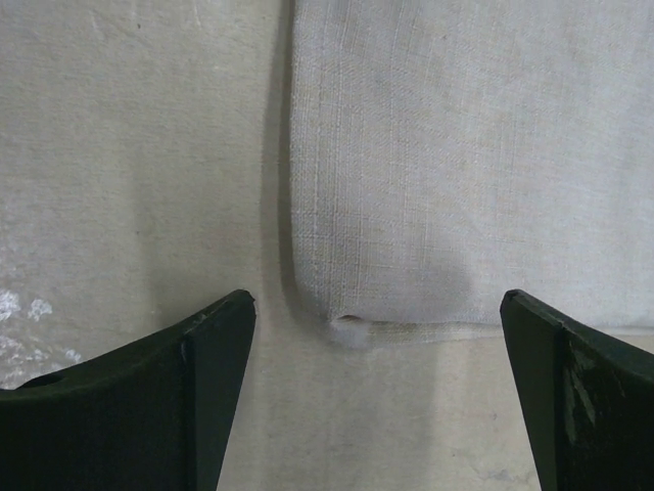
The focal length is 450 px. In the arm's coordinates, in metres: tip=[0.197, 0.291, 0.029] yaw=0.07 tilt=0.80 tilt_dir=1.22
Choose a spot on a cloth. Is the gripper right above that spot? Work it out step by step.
Cloth: pixel (531, 137)
Spot straight below the gripper: (357, 284)
Gap right in the picture ~ 0.081 m
Gap up in the picture ~ 0.056 m
Picture right, in the arm's axes = (cos(yaw), sin(yaw)) = (cos(0.07), sin(0.07)) = (0.998, 0.070)
Picture up, in the arm's axes = (-sin(yaw), cos(yaw)) = (-0.070, 0.998)
Move = gap right * picture right + gap up * picture up = 0.081 * (0.998, 0.070) + 0.056 * (-0.070, 0.998) = (0.077, 0.062) m
Target = tip + move = (0.197, 0.291) + (0.077, 0.062) = (0.274, 0.353) m
Length of the move = sqrt(0.077**2 + 0.062**2) = 0.099 m
Lined up (within 0.02 m)? 0.099 >= 0.02, so no
